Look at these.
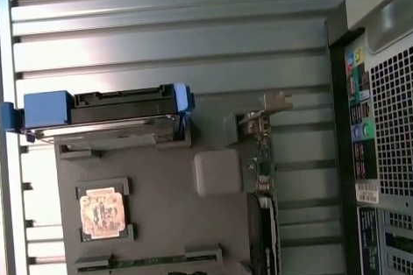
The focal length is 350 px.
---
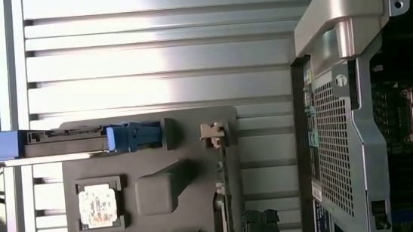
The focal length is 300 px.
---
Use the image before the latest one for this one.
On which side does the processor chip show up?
left
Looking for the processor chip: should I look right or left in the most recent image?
left
